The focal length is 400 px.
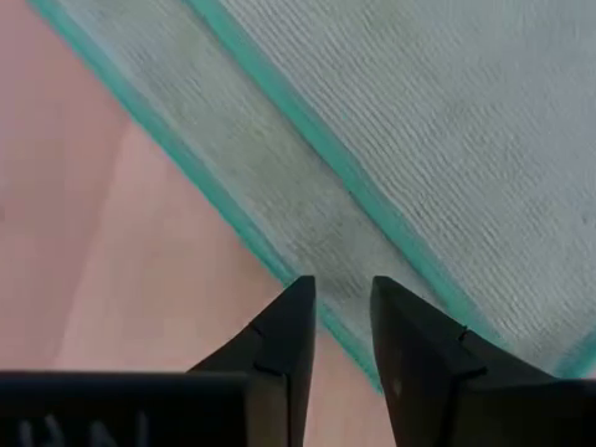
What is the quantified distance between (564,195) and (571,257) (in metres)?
0.020

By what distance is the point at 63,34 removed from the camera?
0.377 ft

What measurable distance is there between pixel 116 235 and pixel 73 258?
0.56 inches

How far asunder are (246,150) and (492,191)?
0.246 feet

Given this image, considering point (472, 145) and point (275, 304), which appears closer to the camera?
point (275, 304)

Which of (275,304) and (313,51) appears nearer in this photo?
(275,304)

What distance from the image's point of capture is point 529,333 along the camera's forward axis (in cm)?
12.3

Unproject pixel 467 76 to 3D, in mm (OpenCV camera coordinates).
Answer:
(50, -44, 118)

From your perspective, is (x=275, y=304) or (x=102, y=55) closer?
(x=275, y=304)

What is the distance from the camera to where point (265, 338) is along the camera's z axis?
0.070 m

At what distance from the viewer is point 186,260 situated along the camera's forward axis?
12.0 cm

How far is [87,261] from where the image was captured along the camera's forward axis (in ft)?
0.391

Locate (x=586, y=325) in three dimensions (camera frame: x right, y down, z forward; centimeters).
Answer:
(9.1, 3.2, 12.3)

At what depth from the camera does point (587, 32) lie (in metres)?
0.118

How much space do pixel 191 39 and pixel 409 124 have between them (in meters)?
0.068

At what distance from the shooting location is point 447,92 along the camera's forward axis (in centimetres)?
11.8

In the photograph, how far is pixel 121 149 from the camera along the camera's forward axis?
11.7 centimetres
